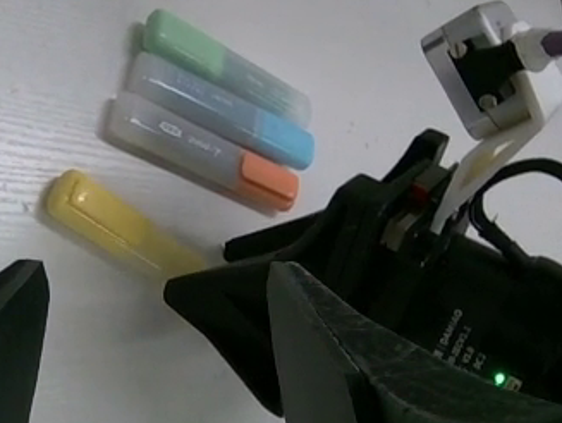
depth offset pixel (291, 227) relative to pixel (495, 67): 0.103 metres.
depth at pixel (406, 420): 0.065 metres.
viewer distance to pixel (172, 391): 0.312 metres.
measured depth of pixel (349, 227): 0.231 metres.
pixel (30, 215) camera distance: 0.276 metres.
pixel (79, 255) distance to camera: 0.290 metres.
